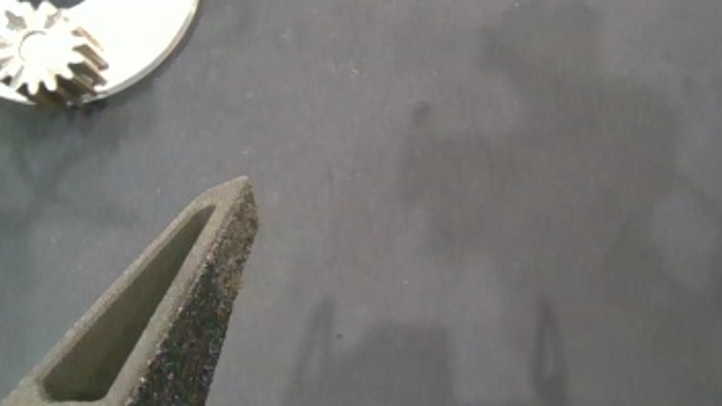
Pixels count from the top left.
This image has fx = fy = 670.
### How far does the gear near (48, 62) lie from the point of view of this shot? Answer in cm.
29.9 centimetres

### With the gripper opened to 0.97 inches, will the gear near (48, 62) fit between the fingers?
Nope

